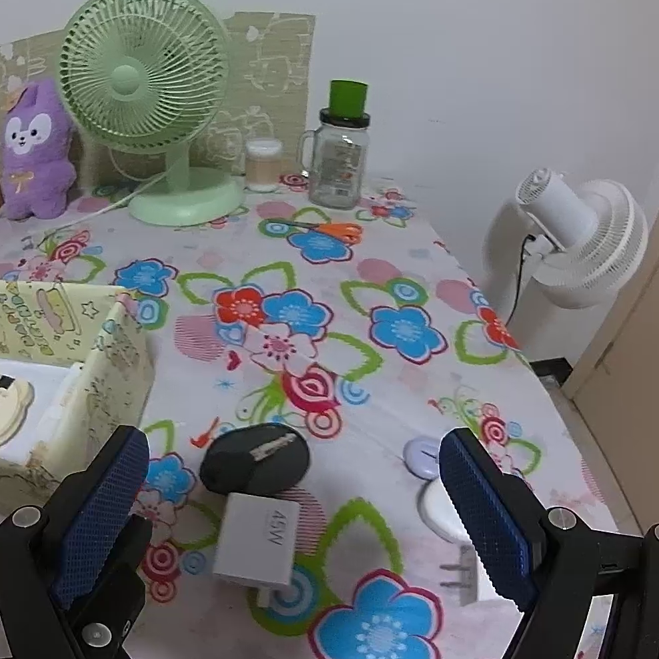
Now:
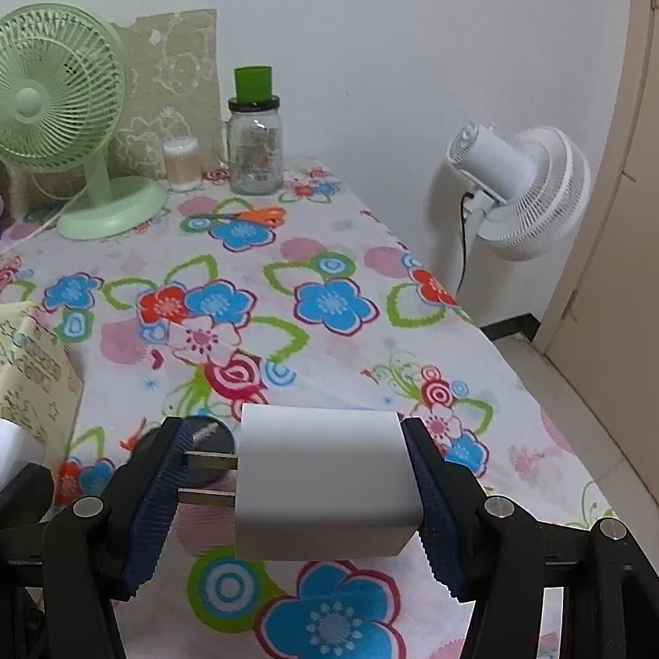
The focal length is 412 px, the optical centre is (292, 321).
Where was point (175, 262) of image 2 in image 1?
[253, 264]
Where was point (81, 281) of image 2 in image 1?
[154, 268]
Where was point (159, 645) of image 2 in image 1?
[210, 643]
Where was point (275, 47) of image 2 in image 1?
[367, 63]
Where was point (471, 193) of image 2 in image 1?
[534, 236]
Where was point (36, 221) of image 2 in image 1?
[106, 197]
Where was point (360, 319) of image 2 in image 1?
[430, 349]
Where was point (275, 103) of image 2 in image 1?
[366, 121]
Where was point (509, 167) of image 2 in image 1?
[573, 216]
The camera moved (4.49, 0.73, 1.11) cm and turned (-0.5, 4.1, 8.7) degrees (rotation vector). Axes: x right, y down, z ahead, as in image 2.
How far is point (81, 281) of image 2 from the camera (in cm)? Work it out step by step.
In image 1: (154, 268)
Lens distortion: too large to triangulate
Depth by eye ~ 42.4 cm
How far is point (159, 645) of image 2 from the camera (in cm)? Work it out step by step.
In image 1: (210, 643)
Lens distortion: too large to triangulate
Depth by eye ~ 17.3 cm
